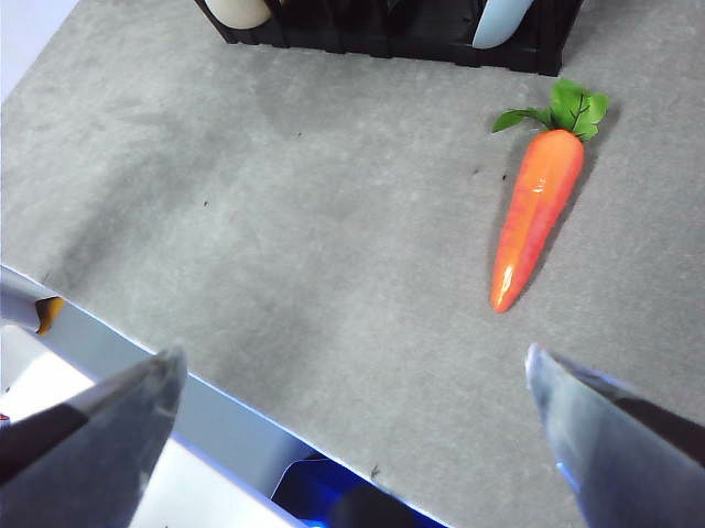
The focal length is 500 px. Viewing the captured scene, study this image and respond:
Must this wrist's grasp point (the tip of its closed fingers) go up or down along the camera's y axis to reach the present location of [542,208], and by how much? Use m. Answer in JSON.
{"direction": "up", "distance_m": 0.064}

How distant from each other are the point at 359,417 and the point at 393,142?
24.6cm

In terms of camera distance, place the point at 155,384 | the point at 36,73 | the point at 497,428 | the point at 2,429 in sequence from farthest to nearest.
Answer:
the point at 36,73, the point at 497,428, the point at 155,384, the point at 2,429

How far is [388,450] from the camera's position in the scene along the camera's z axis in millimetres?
355

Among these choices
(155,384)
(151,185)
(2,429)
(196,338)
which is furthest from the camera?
(151,185)

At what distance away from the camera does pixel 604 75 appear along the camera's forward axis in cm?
41.1

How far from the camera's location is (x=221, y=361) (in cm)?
43.3

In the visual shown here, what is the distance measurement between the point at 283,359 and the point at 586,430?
32.9 centimetres

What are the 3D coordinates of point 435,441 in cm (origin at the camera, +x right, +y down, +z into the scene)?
(5.2, 12.5, 34.5)

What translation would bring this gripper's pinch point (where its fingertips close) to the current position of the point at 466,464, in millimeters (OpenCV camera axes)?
(70, 109, 199)

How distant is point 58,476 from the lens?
0.268 ft

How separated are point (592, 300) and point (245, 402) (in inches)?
10.97

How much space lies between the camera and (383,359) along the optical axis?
0.382m

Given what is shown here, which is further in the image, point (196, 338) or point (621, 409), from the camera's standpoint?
point (196, 338)

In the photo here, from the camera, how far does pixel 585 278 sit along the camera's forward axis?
0.352m

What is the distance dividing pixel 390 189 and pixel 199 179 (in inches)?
8.74

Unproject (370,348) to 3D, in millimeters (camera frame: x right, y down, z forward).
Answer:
(7, 68, 389)

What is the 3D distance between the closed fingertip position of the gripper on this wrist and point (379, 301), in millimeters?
269

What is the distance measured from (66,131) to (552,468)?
69.4 cm

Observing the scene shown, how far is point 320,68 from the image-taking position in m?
0.536

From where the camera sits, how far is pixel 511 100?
1.421 feet

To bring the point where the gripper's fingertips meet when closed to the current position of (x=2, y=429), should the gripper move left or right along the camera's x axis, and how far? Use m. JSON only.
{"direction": "left", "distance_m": 0.061}

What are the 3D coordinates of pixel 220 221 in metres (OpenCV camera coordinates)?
(-0.141, -0.041, 0.499)

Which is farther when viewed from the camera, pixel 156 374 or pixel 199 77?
pixel 199 77

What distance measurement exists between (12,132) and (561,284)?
2.523 ft

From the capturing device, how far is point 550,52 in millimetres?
411
